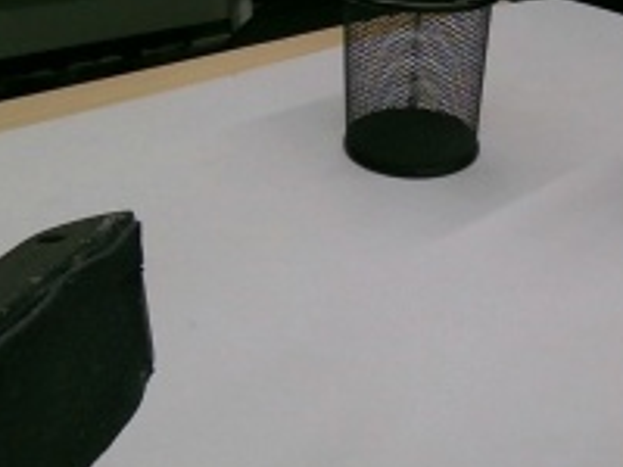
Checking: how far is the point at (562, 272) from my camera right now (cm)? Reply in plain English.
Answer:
From the viewpoint of this photo, the point at (562, 272) is 30.7 cm away.
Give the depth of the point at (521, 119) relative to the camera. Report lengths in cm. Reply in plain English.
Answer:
The point at (521, 119) appears at a camera distance of 44.6 cm.
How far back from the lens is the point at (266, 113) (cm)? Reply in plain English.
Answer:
Judging by eye, the point at (266, 113) is 46.4 cm from the camera.
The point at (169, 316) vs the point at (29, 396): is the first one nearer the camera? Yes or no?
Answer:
No.
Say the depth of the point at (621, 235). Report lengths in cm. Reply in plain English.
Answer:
The photo places the point at (621, 235) at a depth of 32.9 cm.
